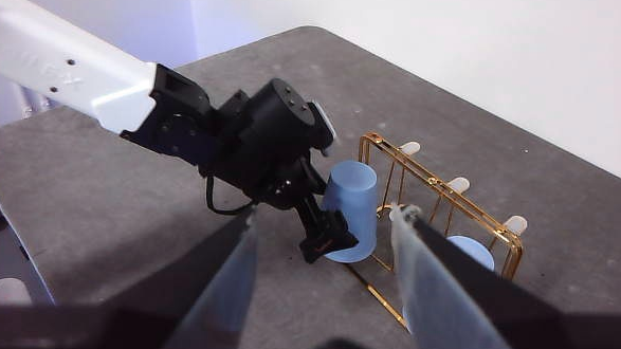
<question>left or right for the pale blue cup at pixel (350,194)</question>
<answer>right</answer>
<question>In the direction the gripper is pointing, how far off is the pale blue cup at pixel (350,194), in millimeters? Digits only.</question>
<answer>361</answer>
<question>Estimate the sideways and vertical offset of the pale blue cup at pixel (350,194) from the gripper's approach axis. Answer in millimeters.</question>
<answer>20 right, then 195 down</answer>
